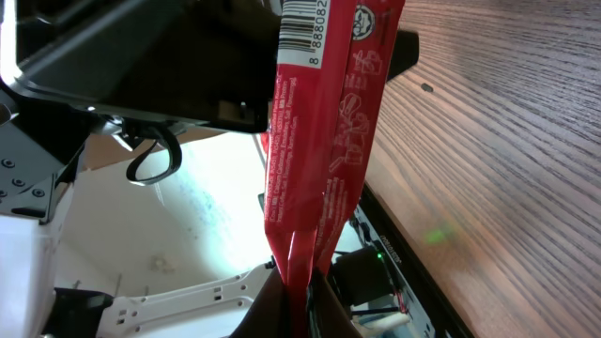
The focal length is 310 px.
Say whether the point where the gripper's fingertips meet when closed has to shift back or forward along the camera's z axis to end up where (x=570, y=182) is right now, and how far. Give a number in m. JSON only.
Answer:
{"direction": "forward", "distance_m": 0.036}

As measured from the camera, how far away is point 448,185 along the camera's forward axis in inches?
9.08

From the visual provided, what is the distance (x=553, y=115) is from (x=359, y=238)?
37.2cm

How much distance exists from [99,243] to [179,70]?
2.81 m

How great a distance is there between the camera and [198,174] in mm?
2395

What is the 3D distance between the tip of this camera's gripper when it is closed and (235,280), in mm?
286

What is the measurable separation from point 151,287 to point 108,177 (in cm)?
107.4

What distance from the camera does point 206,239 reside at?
2.61 m

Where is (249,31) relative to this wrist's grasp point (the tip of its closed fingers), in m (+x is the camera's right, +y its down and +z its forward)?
(-0.022, -0.098, 0.045)

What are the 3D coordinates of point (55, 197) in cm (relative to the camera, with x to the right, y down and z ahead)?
(-17.3, 2.1, 21.6)

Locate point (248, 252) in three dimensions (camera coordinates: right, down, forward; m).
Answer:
(-0.443, 0.756, 2.751)

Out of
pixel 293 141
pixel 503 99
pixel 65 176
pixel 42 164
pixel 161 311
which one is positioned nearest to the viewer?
pixel 293 141

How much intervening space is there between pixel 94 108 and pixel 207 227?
103.07 inches

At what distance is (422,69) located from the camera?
0.705 ft

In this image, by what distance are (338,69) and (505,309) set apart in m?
0.23

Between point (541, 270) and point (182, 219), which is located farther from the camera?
point (182, 219)

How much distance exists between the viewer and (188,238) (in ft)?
8.41

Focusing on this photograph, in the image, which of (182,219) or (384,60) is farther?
(182,219)

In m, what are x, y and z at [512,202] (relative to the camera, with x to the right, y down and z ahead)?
(0.121, 0.019, 0.170)

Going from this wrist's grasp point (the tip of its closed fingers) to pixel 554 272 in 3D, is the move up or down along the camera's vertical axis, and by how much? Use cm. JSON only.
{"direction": "down", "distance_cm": 1.9}

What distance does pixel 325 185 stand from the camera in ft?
0.27

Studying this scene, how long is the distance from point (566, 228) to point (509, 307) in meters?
0.10

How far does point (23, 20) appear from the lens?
72 millimetres

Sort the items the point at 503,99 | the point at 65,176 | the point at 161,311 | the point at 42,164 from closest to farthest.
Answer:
the point at 503,99 → the point at 42,164 → the point at 65,176 → the point at 161,311

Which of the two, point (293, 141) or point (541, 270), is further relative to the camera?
point (541, 270)

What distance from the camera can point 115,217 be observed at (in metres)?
2.35

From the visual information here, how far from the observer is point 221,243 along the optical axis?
2658 mm
